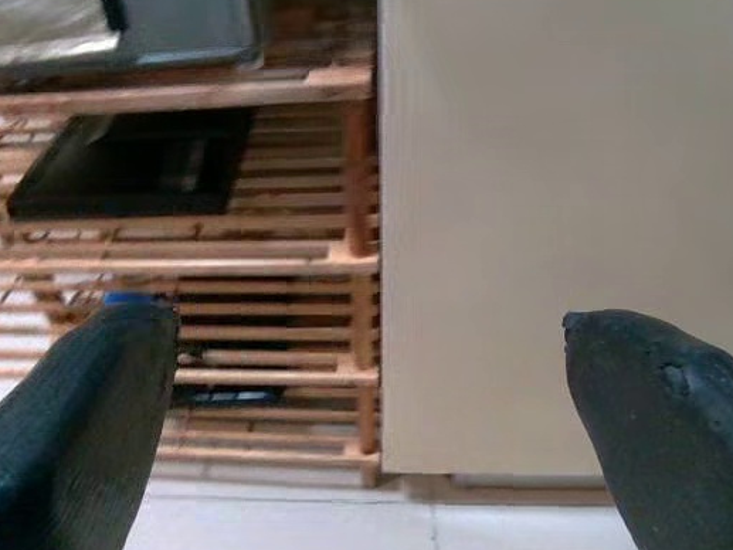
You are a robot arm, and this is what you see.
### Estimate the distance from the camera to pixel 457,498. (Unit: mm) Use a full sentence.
The scene depth at pixel 457,498 is 816 millimeters.

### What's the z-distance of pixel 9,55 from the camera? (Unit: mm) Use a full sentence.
The distance between the lens and pixel 9,55 is 422 millimeters.

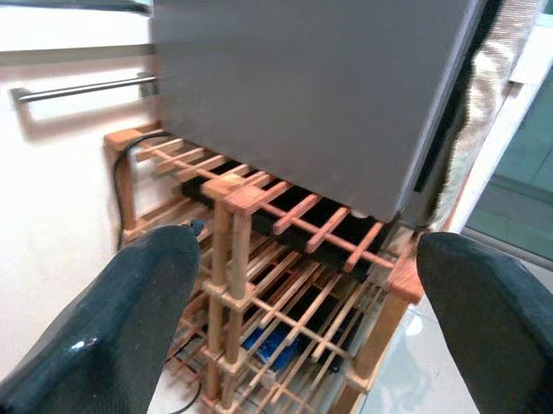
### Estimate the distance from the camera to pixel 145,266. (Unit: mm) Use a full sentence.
The scene depth at pixel 145,266 is 69 millimeters.

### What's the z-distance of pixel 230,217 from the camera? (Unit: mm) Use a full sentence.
The distance between the lens and pixel 230,217 is 459 millimeters.

